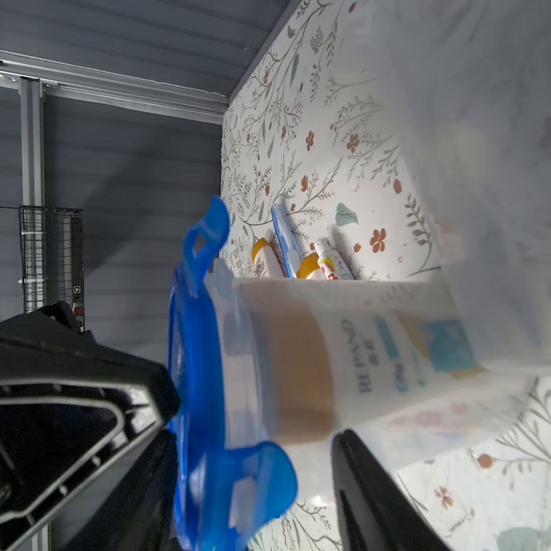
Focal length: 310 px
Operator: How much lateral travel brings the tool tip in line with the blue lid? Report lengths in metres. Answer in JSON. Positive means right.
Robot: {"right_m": -0.012}
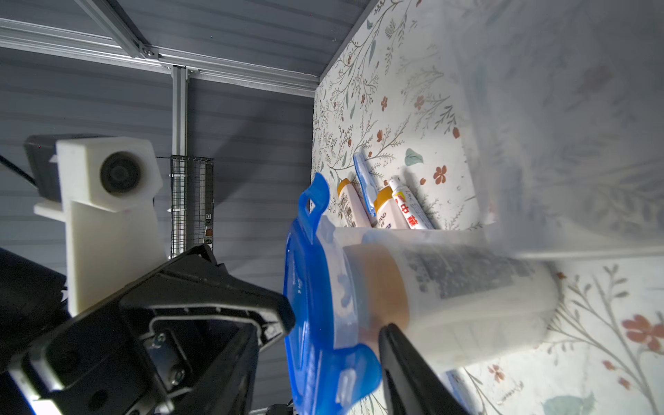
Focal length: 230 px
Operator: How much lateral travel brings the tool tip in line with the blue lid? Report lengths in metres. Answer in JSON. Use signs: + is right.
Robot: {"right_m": 0.005}
